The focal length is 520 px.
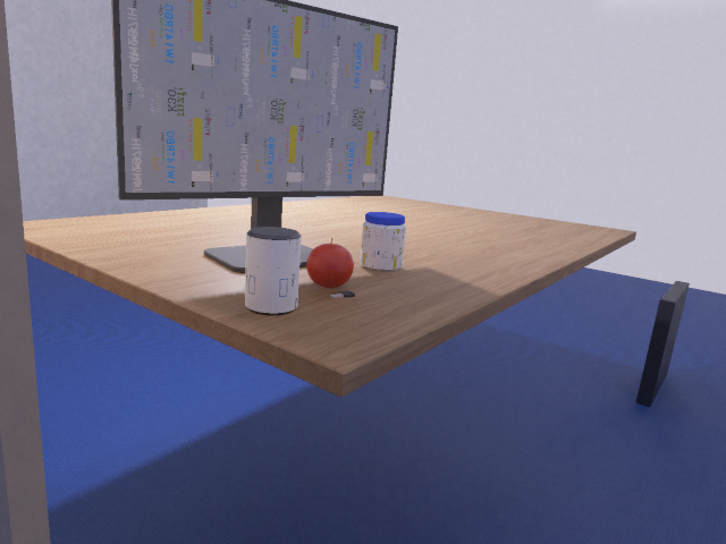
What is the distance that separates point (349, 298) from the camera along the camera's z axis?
80.2 centimetres

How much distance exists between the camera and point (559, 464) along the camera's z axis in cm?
179.8

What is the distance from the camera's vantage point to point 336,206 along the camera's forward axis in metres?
1.839

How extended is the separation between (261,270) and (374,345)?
180mm

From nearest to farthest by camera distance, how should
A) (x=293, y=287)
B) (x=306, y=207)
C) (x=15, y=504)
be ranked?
1. (x=15, y=504)
2. (x=293, y=287)
3. (x=306, y=207)

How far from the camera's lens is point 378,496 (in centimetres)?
153.7

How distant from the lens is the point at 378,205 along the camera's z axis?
195.8cm

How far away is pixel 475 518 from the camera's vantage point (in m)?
1.493

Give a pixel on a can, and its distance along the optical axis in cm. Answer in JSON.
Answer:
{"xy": [272, 270], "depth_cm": 67.7}

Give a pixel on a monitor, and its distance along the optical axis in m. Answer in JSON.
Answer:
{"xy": [250, 104], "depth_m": 0.906}

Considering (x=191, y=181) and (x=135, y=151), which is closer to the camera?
(x=135, y=151)

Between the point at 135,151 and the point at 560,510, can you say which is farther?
the point at 560,510

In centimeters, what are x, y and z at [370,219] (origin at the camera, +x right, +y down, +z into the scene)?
(1.3, -9.8, 96.7)

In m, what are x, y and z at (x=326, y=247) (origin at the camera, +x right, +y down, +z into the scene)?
(-0.059, -0.039, 0.825)

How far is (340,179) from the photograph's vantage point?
1.070 meters

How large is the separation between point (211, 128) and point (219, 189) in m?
0.105

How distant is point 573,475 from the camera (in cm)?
174.3

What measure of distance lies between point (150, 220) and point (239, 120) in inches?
21.47

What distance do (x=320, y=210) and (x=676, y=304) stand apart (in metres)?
1.525

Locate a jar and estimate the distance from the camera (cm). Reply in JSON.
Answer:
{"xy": [382, 241], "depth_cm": 96.1}
